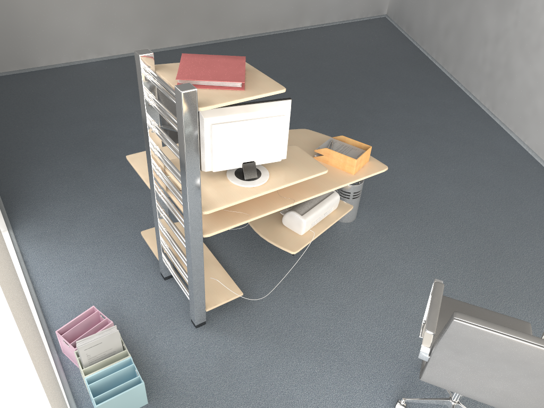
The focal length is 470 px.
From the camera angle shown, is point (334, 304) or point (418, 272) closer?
point (334, 304)

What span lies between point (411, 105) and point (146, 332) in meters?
4.24

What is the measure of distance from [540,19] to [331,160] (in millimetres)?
3261

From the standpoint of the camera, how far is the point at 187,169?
2207 mm

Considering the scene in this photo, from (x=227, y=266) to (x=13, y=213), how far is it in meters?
1.77

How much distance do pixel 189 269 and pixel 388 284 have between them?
1.46 meters

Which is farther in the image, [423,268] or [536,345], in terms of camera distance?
[423,268]

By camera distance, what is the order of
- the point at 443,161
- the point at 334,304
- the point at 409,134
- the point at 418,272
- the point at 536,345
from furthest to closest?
the point at 409,134
the point at 443,161
the point at 418,272
the point at 334,304
the point at 536,345

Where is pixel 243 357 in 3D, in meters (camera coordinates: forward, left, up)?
(2.77, 0.17, -0.90)

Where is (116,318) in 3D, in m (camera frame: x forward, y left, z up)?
(2.94, 0.97, -0.72)

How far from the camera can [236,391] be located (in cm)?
260

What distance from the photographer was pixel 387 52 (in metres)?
7.16

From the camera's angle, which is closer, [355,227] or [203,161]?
[203,161]

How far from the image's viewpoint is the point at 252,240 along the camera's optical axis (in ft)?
11.8

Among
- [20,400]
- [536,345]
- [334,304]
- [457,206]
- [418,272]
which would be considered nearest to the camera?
[20,400]

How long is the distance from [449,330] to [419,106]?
4.36 metres

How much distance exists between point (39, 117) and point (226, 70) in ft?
11.3

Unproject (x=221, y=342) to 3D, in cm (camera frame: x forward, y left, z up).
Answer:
(285, 31, -84)

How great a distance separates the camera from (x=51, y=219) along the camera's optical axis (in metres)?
3.64

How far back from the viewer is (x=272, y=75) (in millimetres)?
6198

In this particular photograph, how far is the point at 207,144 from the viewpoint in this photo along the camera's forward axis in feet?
8.24

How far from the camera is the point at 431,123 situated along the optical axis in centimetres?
535

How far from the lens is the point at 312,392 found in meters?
2.62
